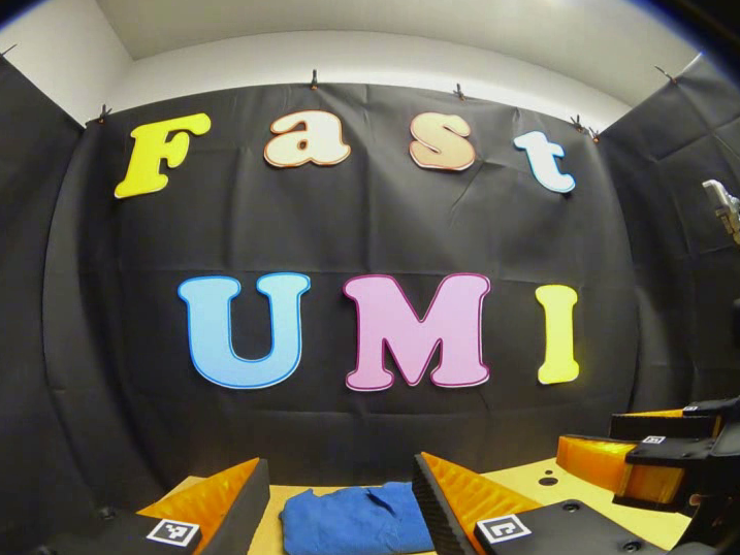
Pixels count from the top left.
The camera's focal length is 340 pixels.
Depth estimate for the spot at 465,448, please. Reply in plain English.
In camera coordinates, the spot at 465,448 has a depth of 712 mm.
Which is farther from the spot the photo was taken from, the spot at 487,217 or the spot at 260,427? Reply in plain English.
Of the two, the spot at 487,217 and the spot at 260,427, the farther is the spot at 487,217.
At what distance from the camera does the spot at 314,351 appear? Reply in plain English.
The camera sees the spot at 314,351 at a depth of 757 mm.
Find the distance between the spot at 260,427 and the spot at 134,384. Reply in plain English.
distance from the spot at 260,427 to the spot at 134,384 is roughly 385 mm
How far is the spot at 464,414 from me, looking through this camera? Reply in plain English.
The camera's distance to the spot at 464,414 comes out to 738 mm.
